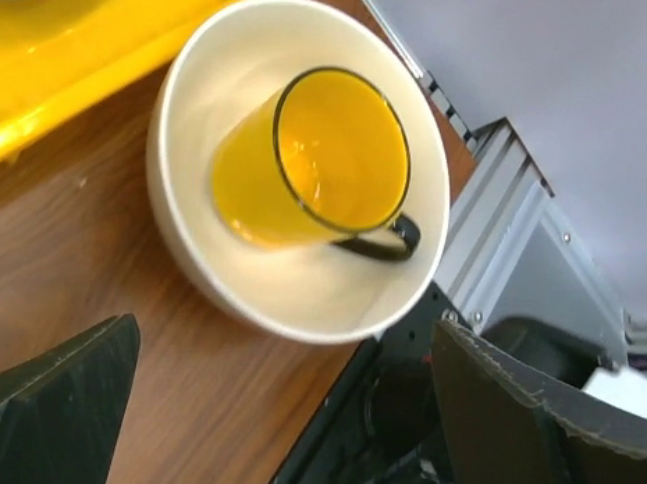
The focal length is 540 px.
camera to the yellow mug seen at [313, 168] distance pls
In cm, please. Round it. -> around 35 cm
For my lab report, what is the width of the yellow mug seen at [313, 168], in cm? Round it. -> around 11 cm
